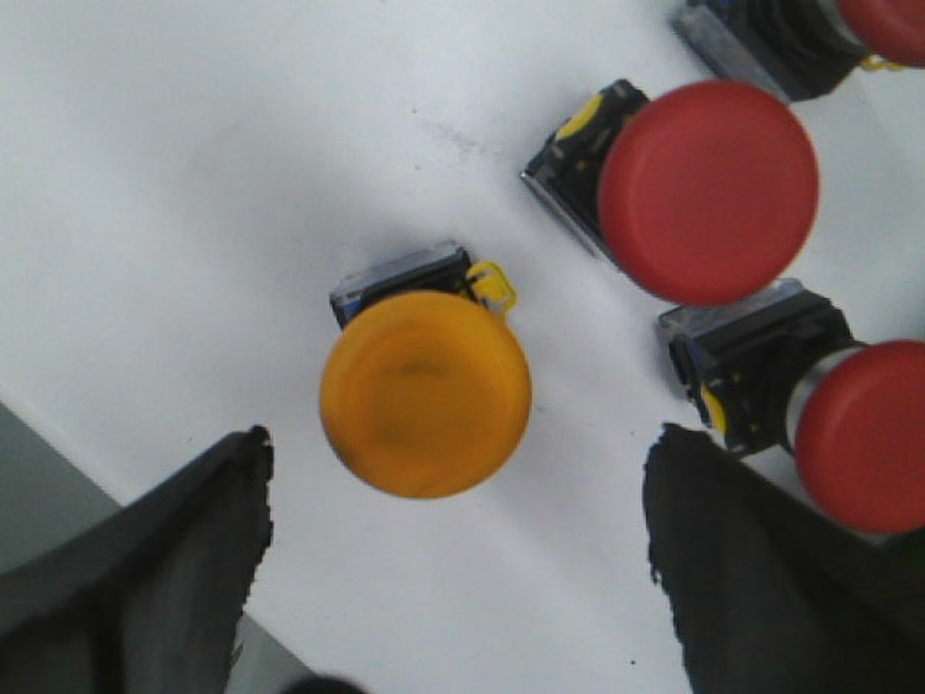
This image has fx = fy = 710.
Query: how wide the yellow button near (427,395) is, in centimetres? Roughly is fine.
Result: 4 centimetres
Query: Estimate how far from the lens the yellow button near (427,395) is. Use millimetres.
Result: 125 millimetres
